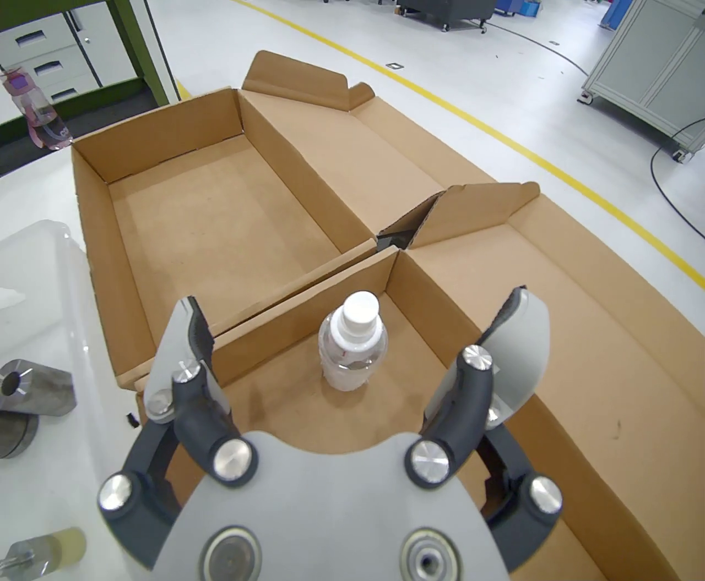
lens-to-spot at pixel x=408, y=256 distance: 0.215 m.
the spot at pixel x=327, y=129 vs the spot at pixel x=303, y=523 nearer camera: The spot at pixel x=303, y=523.
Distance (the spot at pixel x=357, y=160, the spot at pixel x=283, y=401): 0.271 m.
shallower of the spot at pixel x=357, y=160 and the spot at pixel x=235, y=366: The spot at pixel x=235, y=366.
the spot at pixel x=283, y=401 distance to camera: 0.219 m.
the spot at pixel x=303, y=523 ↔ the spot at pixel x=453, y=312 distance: 0.177 m.
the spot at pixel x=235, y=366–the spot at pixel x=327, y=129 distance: 0.319 m.
